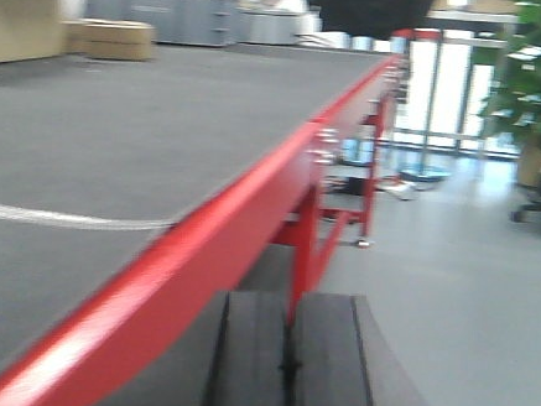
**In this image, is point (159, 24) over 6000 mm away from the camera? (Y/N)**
N.

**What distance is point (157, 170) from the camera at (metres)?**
From the viewpoint of this photo, point (157, 170) is 0.781 m away.

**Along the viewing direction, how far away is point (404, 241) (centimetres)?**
Point (404, 241) sits 266.5 cm from the camera.

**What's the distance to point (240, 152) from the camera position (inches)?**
The distance between the lens and point (240, 152) is 35.2 in.

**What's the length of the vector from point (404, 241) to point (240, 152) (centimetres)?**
A straight line from point (404, 241) to point (240, 152) would be 189.5 cm long.

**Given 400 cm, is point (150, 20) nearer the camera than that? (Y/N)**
Y.

